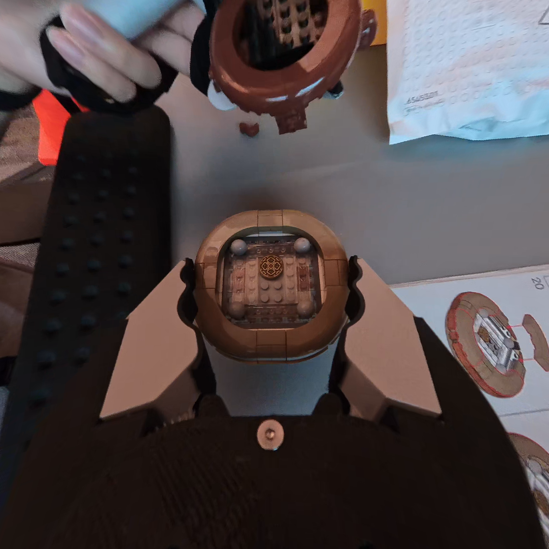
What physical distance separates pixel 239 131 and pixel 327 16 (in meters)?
0.16

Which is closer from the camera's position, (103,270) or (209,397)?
(209,397)

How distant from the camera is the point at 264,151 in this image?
233mm

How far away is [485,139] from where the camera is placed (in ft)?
0.75

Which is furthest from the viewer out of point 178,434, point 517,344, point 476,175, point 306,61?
point 476,175

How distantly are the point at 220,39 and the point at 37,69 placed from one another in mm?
114

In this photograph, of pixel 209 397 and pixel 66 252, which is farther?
pixel 66 252

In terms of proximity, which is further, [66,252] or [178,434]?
[66,252]

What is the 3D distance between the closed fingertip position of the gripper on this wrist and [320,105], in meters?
0.20

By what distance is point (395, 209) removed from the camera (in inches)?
8.24

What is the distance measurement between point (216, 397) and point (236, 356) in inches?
2.50

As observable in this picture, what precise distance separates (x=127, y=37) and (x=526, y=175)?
0.34 metres

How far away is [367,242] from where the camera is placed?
199mm

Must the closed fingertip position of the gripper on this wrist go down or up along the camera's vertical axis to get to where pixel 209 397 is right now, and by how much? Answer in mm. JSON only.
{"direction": "down", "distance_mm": 46}

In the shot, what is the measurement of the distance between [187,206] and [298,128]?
0.13 meters

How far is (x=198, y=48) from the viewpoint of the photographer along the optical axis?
141 mm

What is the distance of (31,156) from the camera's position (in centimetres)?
114.3

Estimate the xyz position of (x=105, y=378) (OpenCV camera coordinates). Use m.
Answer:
(-0.048, 0.030, 0.065)

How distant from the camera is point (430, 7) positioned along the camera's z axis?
0.18 m

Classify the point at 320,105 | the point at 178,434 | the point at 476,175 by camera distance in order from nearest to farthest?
the point at 178,434, the point at 476,175, the point at 320,105

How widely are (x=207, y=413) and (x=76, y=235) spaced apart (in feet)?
0.65

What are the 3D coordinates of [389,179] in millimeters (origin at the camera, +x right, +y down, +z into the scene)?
(109, -90, 220)

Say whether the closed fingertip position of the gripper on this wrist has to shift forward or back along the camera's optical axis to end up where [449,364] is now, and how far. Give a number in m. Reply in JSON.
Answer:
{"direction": "back", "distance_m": 0.084}

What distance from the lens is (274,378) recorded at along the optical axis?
0.544 ft

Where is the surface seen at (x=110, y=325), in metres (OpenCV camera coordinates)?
(-0.113, 0.035, 0.159)

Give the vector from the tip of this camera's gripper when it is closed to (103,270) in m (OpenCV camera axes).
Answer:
(-0.126, 0.010, 0.019)

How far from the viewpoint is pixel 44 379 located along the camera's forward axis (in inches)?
5.83
